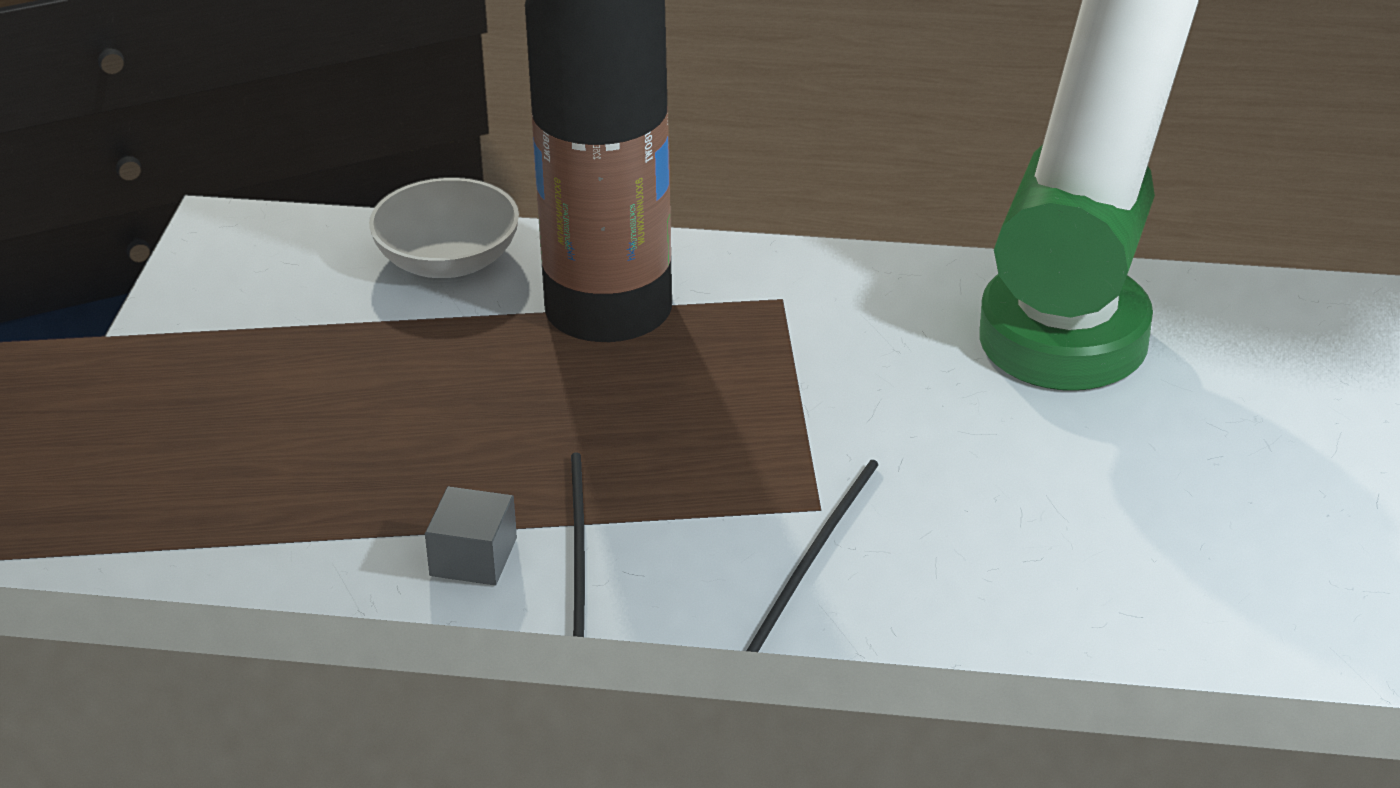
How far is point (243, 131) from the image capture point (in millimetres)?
2738

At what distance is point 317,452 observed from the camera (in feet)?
4.906

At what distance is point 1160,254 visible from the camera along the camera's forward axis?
3200mm

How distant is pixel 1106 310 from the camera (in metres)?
1.532

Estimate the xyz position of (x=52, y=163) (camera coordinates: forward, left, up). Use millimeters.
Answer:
(2667, 732, 261)

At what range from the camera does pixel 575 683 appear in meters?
0.665

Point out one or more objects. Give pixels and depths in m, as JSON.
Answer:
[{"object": "bowl", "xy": [444, 226], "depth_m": 1.689}]

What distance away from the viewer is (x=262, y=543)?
142.7cm

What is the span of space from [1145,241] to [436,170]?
0.982 m

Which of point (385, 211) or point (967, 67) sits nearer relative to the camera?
point (385, 211)

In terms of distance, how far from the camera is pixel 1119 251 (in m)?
1.466

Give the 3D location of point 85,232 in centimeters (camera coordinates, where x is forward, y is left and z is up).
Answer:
(280.7, 73.2, 19.2)

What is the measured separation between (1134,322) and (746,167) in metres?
1.884

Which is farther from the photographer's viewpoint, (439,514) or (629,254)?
(629,254)

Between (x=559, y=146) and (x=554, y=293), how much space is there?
4.78 inches

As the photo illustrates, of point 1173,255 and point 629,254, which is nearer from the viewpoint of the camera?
point 629,254

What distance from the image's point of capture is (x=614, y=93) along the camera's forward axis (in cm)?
146.9

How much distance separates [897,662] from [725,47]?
2.425 meters
